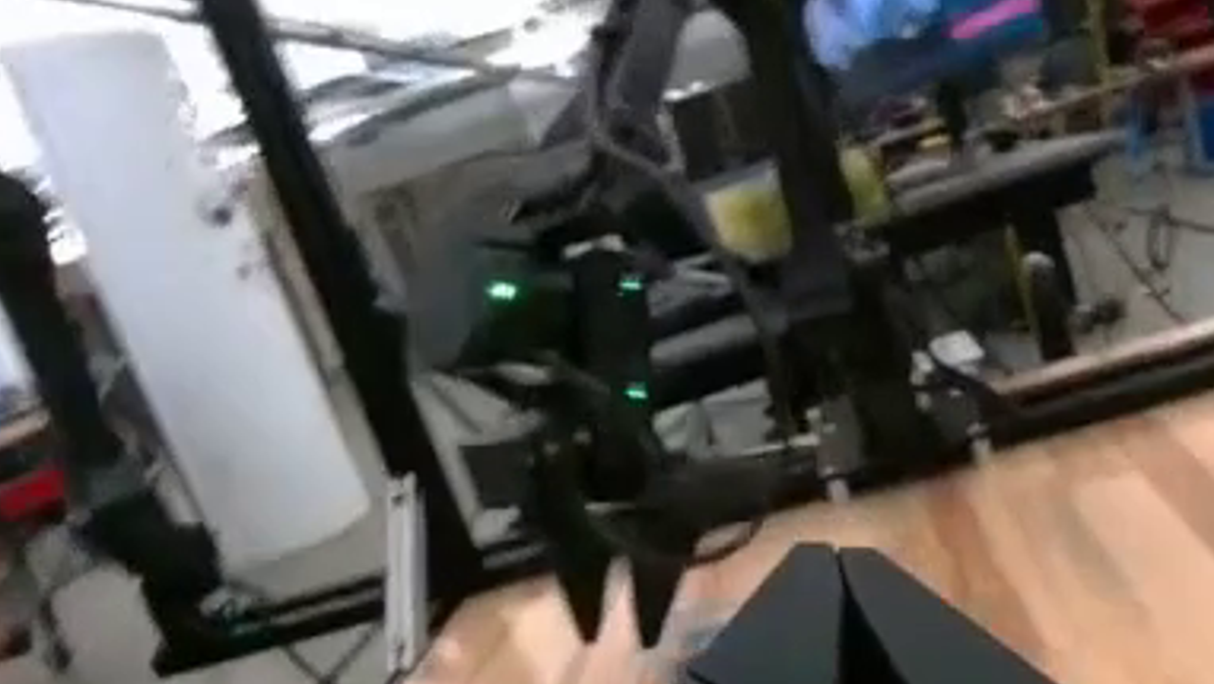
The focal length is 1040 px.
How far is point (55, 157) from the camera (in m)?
3.632
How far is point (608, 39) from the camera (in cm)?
60.6
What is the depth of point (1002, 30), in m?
1.067
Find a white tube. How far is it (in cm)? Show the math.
Pixel: (182, 275)
Opposite edges: (74, 36), (307, 545)
Span in the image = √((307 - 74)² + (545 - 36)²) = 560 px
Physical span ≈ 207.0 cm
Distance from the camera = focal length × physical span / span in the image = 1040 × 207.0 / 560 = 384.4 cm
